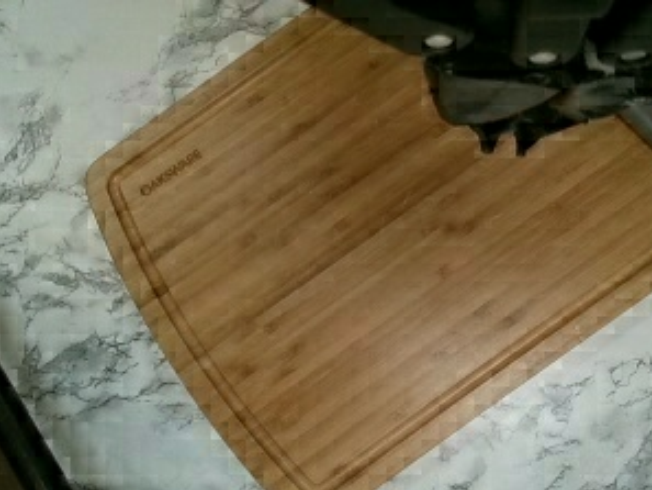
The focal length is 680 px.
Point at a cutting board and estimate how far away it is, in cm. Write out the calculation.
Location: (407, 273)
Edges: (267, 38), (514, 385)
Size in pixels = √((514 − 267)² + (385 − 38)²) = 426 px
Actual size ≈ 29.3 cm
Depth = focal length × actual size ÷ size in pixels = 680 × 29.3 ÷ 426 = 46.8 cm
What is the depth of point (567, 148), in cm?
45.0
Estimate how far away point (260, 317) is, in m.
0.450
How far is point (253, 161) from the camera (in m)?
0.464
